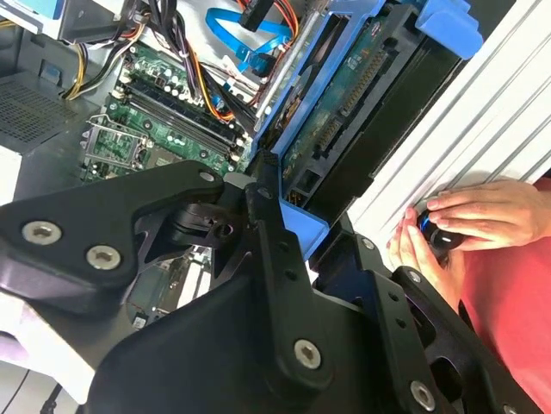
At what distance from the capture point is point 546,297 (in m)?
0.534

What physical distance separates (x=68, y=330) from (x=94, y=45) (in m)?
0.401

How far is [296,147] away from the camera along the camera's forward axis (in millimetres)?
143

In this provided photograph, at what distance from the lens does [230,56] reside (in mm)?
391

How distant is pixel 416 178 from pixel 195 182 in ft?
1.402

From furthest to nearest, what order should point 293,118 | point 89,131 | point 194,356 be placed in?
point 89,131 → point 293,118 → point 194,356

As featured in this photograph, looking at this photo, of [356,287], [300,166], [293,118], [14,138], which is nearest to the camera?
[356,287]

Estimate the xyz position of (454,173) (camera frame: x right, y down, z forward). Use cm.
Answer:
(24.7, -4.3, 46.5)

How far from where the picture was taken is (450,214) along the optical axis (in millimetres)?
437

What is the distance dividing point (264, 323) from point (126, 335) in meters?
0.027

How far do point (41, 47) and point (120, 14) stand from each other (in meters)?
0.224

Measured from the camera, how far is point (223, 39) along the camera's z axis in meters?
0.224

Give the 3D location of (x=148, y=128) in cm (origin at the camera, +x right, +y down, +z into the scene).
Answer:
(-15.2, -9.3, 41.4)

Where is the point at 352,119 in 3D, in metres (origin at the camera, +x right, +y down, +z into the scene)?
(0.026, -0.029, 0.115)

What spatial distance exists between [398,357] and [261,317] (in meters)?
0.031

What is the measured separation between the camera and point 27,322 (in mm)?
62

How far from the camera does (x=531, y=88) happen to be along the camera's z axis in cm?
40.6

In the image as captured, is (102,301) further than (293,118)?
No

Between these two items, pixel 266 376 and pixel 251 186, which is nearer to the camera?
pixel 266 376

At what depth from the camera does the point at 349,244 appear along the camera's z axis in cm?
12.5

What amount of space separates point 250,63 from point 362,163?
0.129 metres

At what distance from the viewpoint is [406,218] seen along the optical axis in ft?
1.565

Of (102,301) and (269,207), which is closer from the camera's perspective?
(102,301)
